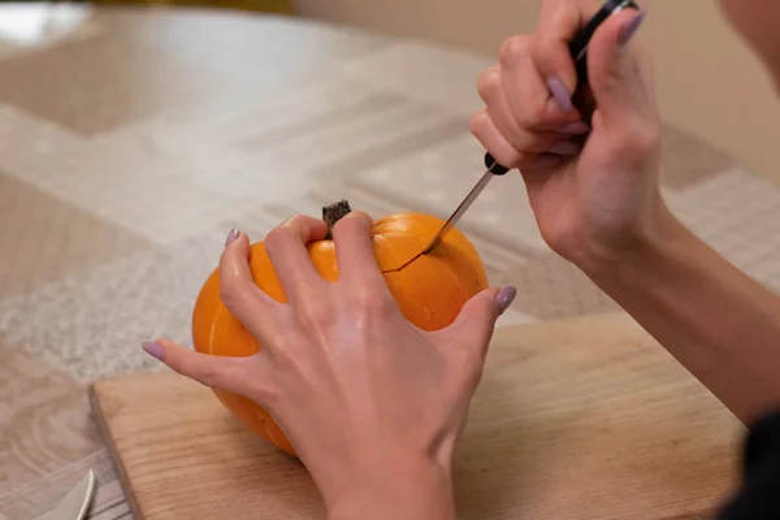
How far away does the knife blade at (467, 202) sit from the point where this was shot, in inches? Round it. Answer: 31
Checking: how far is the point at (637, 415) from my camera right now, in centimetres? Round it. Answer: 84
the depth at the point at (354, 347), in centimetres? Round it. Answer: 72
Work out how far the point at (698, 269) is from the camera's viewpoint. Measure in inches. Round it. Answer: 31
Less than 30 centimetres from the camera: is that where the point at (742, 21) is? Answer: No
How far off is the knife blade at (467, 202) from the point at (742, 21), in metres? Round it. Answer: 0.19
